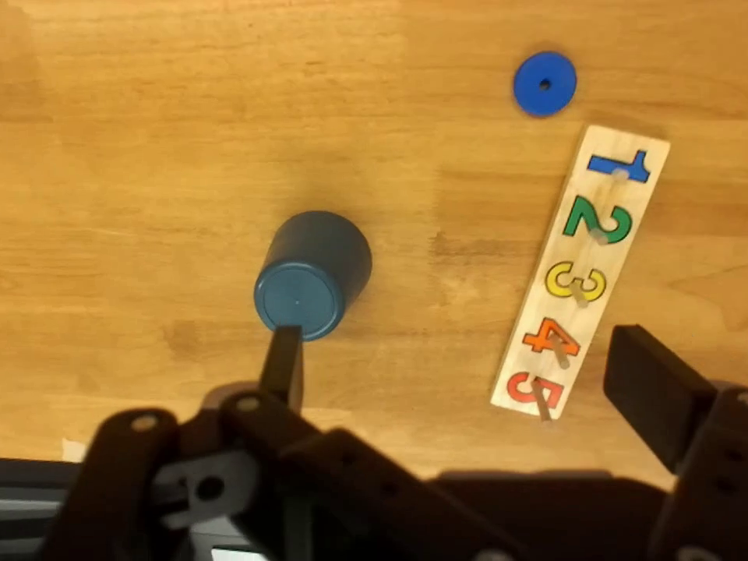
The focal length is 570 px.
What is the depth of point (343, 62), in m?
0.38
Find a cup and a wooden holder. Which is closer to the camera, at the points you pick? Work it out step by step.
Cup: at (314, 275), depth ≈ 34.0 cm
Wooden holder: at (580, 273), depth ≈ 40.1 cm
Comparison: 34.0 < 40.1
Closer: cup
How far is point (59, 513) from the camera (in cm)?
8.5
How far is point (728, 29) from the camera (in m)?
0.34
